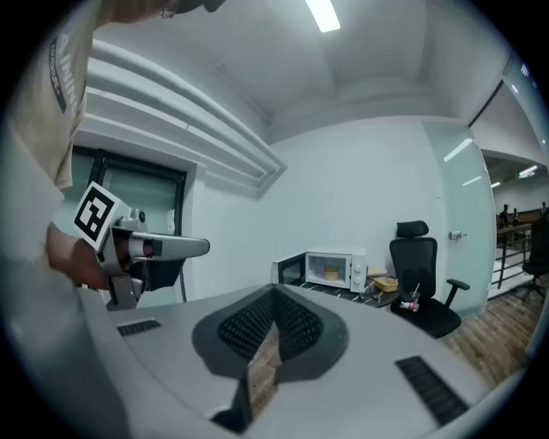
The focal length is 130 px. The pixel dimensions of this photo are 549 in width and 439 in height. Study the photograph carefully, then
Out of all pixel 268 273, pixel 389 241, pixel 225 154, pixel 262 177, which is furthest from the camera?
pixel 262 177

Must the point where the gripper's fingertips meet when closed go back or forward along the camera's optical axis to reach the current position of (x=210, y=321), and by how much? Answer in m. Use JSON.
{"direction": "back", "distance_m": 0.055}

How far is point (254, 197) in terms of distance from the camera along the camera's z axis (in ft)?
6.230

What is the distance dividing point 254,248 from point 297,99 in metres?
2.615

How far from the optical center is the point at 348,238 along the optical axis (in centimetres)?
128.6

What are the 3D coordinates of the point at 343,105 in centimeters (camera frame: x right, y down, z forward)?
(99.2, -166.3, 140.5)

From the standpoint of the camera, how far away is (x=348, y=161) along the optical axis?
51.86 inches

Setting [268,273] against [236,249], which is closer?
[236,249]

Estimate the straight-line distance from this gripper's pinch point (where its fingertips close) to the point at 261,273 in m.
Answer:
1.880

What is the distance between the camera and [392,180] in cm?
106.9

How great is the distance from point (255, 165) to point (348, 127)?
136.6 cm

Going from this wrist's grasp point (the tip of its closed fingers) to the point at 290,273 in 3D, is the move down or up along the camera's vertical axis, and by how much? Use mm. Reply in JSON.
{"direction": "down", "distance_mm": 290}

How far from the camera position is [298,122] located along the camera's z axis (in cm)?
174.8

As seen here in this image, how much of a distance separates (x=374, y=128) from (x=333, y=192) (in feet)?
3.273

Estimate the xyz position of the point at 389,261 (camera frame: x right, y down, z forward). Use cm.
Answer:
(118.3, 45.5, 104.8)

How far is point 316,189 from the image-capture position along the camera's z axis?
4.936 ft

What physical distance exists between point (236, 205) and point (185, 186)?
2.117ft

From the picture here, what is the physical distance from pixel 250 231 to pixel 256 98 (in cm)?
225.9

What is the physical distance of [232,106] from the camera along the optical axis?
4.821 feet

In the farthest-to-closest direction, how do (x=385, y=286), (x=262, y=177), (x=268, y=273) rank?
1. (x=262, y=177)
2. (x=268, y=273)
3. (x=385, y=286)

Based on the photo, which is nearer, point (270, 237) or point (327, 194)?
point (327, 194)

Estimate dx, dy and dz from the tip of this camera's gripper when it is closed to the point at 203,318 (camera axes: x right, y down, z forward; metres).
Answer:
(-0.031, 0.000, -0.054)

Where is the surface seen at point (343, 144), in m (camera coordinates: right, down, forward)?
(0.827, -0.902, 1.351)

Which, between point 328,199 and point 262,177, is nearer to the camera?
point 328,199

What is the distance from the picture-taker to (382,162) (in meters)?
1.124

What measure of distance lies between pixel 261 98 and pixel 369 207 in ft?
7.806

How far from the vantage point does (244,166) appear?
169.8 centimetres
